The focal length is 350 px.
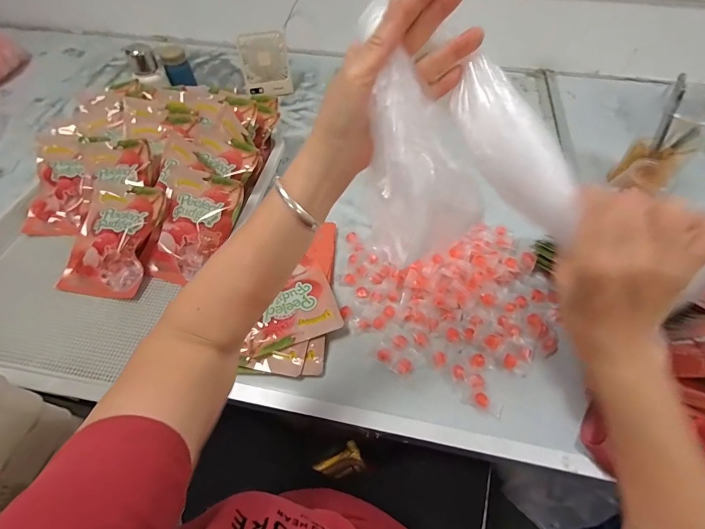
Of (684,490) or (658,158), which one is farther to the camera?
(658,158)

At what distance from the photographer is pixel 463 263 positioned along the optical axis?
0.619 m

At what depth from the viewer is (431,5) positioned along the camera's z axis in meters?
0.254

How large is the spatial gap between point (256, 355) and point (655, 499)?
47.1 centimetres

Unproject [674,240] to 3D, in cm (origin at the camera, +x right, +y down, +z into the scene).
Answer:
(20.8, -1.5, 22.6)

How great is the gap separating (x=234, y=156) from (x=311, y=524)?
0.603 meters

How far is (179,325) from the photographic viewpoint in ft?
0.966

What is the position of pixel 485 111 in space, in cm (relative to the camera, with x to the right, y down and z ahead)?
(10.3, -11.9, 27.2)

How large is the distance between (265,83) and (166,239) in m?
0.647

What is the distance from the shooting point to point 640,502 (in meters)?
0.251

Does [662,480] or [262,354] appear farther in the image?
[262,354]

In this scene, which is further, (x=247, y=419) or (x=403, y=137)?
(x=247, y=419)

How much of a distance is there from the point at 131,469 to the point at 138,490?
0.48 inches

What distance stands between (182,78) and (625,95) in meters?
1.217

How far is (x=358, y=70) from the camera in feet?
0.801

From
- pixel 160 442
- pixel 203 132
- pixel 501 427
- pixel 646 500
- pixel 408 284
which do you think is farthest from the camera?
pixel 203 132

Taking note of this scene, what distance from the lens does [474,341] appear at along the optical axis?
0.570m

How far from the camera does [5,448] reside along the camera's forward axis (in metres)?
0.349

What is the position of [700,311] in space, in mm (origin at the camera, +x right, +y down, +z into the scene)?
(489, 66, 491)

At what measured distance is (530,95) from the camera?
3.383ft

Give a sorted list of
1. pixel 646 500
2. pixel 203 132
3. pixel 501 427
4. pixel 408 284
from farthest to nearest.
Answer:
1. pixel 203 132
2. pixel 408 284
3. pixel 501 427
4. pixel 646 500

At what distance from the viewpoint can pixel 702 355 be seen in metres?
0.468

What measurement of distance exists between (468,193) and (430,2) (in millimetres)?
140
